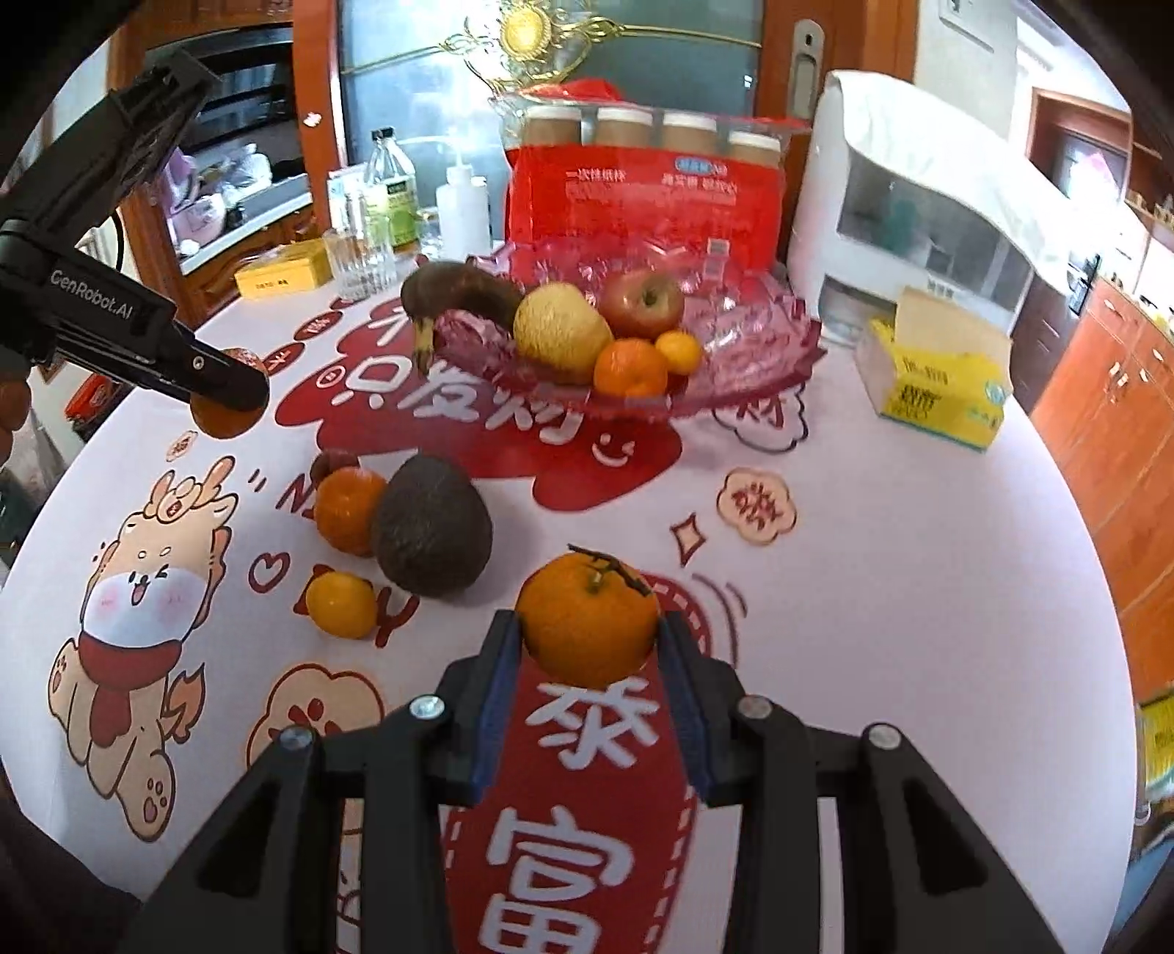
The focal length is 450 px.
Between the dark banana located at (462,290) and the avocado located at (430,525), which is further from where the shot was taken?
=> the dark banana
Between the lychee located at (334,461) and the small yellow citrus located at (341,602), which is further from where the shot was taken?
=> the lychee
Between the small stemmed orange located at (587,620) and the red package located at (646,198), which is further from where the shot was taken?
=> the red package
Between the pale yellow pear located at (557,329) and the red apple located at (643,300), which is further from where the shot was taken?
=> the red apple
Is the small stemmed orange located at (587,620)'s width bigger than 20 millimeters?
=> yes
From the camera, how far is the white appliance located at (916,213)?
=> approx. 25.6 centimeters
